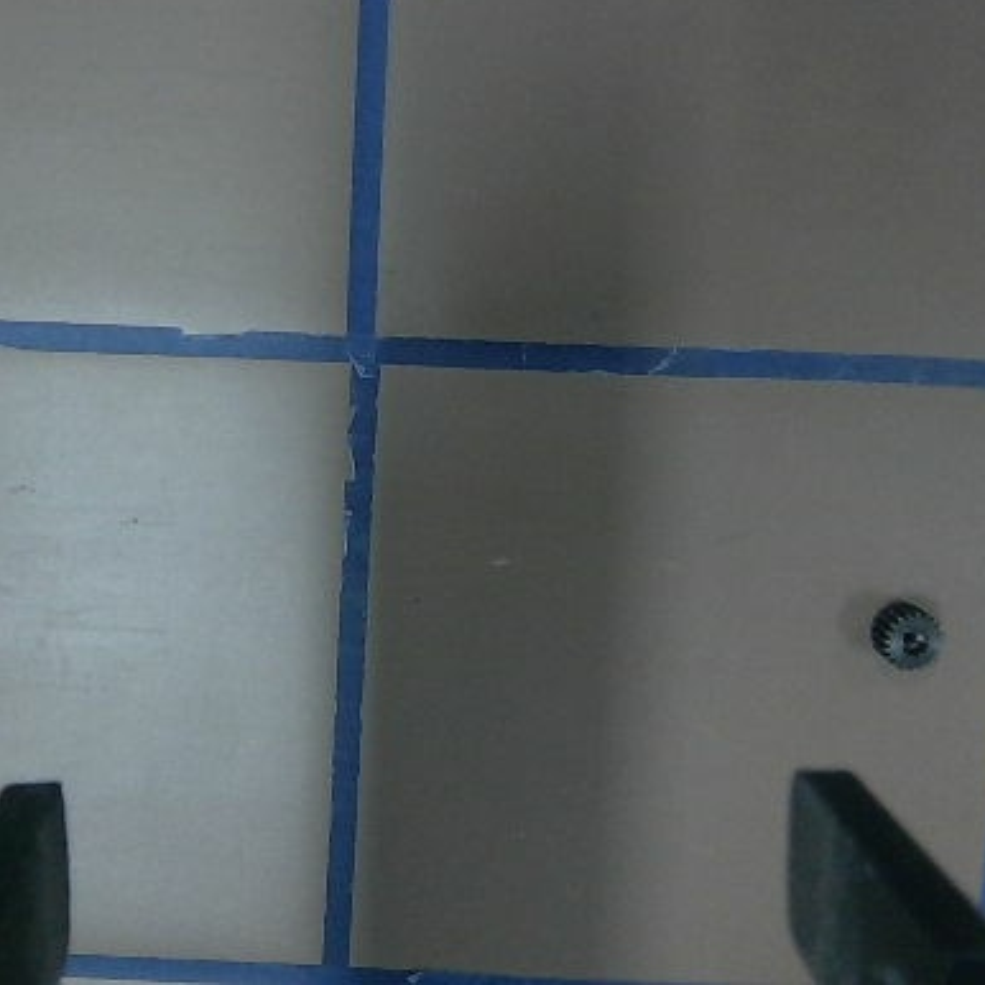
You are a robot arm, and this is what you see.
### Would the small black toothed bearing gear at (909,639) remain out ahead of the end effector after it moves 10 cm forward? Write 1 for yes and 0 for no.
1

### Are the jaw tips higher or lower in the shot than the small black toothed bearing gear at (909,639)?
lower

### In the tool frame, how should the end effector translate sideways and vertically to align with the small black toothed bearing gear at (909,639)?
right 19.0 cm, down 6.3 cm

